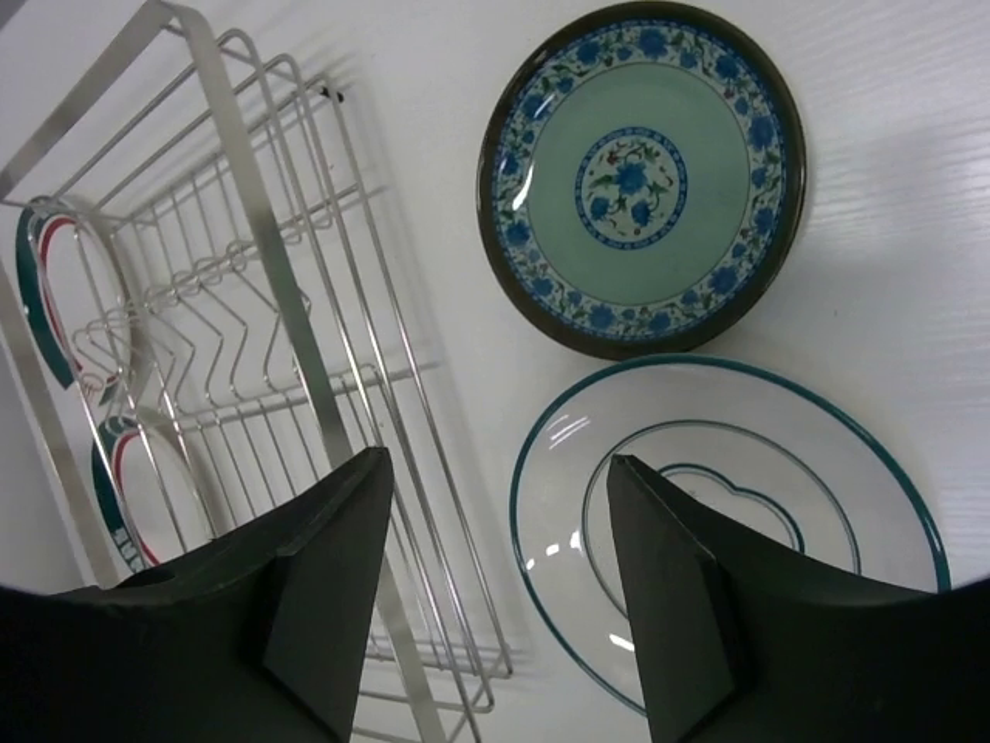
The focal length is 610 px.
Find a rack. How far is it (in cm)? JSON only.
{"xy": [252, 341], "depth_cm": 45.5}
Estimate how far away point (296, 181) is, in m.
0.380
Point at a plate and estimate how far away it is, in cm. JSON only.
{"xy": [641, 171], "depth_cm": 27.0}
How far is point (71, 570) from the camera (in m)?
0.860
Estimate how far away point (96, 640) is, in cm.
4.5
